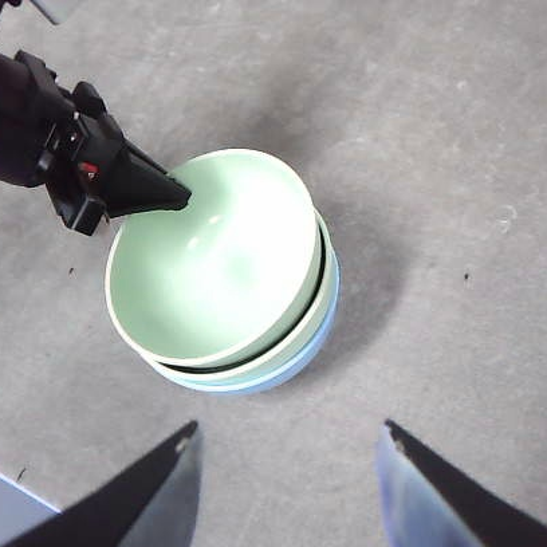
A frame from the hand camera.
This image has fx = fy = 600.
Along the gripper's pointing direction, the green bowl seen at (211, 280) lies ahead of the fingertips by 0.268 meters.
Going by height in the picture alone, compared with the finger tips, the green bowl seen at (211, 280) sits higher.
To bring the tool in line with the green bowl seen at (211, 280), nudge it left.
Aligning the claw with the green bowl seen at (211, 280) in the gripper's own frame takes 0.053 meters left and 0.048 meters down.
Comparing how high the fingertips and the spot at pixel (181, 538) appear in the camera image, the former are higher.
